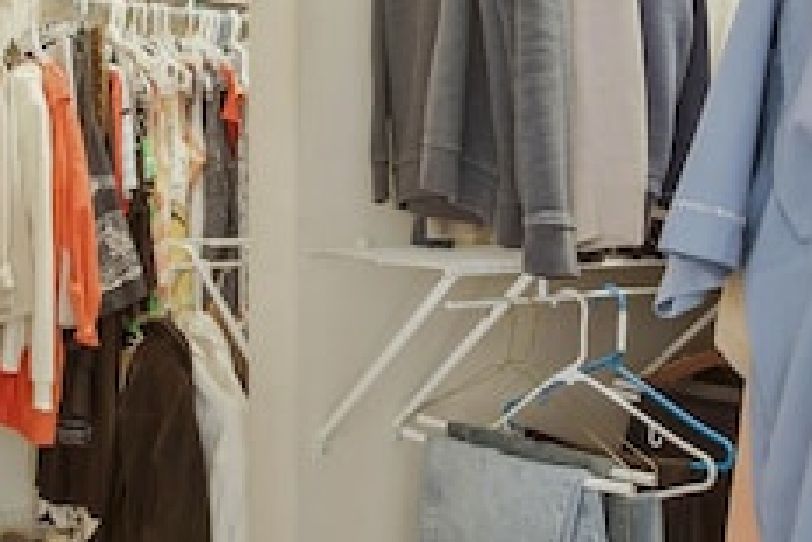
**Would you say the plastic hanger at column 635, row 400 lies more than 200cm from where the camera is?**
no

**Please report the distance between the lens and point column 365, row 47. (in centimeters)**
151.2cm

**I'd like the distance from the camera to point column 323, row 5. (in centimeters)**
147.6cm

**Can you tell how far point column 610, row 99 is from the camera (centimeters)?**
124.7cm

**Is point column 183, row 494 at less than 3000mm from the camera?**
yes

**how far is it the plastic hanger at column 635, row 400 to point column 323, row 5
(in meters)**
0.568m

